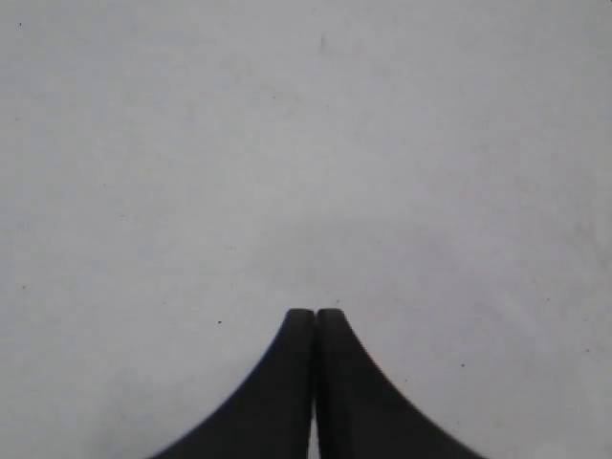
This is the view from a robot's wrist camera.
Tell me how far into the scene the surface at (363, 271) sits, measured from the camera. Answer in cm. 20.9 centimetres.
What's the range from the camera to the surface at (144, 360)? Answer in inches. 6.7 inches.
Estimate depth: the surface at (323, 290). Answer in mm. 199 millimetres.
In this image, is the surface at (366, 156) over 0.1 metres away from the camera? Yes.
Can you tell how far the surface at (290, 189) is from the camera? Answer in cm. 22.5 centimetres.
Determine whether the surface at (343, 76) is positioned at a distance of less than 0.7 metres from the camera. Yes.
